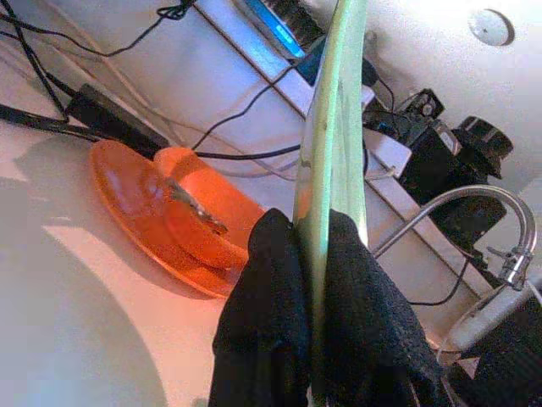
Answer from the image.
Of point (174, 313) and point (335, 233), the lower depth value goes to point (335, 233).
Seen from the camera, point (227, 27) lies at a depth of 463 millimeters.
The z-distance from the camera to point (16, 247) is 218 millimeters.
Of point (66, 124) and point (191, 104), the more distant from the viewpoint is point (191, 104).
